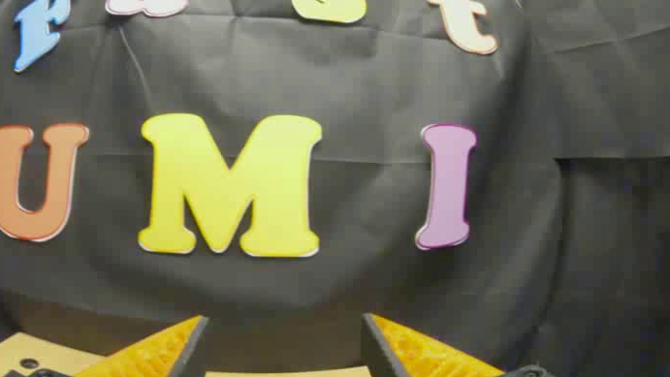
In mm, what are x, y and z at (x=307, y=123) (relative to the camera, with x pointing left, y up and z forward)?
(46, 130, 537)

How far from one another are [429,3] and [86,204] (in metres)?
0.94

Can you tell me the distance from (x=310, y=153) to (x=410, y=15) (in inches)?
19.10

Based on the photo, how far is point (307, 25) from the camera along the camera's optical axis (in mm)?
556

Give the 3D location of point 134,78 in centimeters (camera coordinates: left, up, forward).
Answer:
(35.1, 23.0, 44.4)

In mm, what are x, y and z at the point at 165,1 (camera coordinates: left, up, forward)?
(327, 447, 463)

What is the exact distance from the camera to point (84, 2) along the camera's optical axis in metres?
0.40

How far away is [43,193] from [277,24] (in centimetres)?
58.3

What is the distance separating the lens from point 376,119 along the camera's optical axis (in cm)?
58.3

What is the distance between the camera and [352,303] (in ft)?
1.86

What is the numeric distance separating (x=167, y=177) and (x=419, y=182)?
18.08 inches

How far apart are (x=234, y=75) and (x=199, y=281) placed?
41.6 centimetres

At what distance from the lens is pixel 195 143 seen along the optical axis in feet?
1.56

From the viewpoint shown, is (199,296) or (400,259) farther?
(400,259)

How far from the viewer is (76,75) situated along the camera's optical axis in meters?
0.40

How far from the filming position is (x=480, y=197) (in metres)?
0.66

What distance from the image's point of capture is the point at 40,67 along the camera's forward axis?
36.3 cm

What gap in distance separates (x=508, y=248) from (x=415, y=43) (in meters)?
0.60

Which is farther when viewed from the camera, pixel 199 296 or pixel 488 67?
pixel 488 67

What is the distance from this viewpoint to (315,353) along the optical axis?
56.6cm
